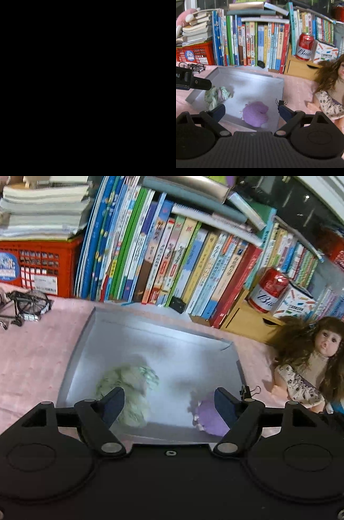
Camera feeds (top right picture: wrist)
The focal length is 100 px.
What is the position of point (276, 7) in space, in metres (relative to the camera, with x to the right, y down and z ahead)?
(0.071, -0.300, 0.288)

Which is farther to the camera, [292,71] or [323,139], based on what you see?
[292,71]

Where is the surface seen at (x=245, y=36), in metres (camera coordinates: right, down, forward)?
(-0.065, -0.217, 0.396)

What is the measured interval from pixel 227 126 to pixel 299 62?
0.369m

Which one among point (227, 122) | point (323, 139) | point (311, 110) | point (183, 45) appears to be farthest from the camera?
point (183, 45)

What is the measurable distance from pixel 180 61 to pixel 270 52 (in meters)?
0.623

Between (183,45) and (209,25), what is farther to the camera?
(183,45)

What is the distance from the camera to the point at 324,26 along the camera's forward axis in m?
0.306

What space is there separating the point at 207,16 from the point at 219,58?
240mm

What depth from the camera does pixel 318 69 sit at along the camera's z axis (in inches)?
14.91

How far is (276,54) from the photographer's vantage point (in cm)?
43.3

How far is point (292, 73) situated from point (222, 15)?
0.417 m

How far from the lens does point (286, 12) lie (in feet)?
0.968

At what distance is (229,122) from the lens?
0.716 ft

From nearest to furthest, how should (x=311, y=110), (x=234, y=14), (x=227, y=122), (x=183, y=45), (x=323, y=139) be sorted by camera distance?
(x=323, y=139)
(x=227, y=122)
(x=311, y=110)
(x=234, y=14)
(x=183, y=45)

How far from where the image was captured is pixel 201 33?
351 mm

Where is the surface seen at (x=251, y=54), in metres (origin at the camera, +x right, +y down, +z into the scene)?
(-0.041, -0.144, 0.455)

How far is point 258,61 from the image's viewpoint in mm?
487

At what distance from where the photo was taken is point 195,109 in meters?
0.265

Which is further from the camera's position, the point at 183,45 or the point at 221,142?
the point at 183,45

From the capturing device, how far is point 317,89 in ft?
1.063

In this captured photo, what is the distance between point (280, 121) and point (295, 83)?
0.198m

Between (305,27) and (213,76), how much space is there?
0.465 metres
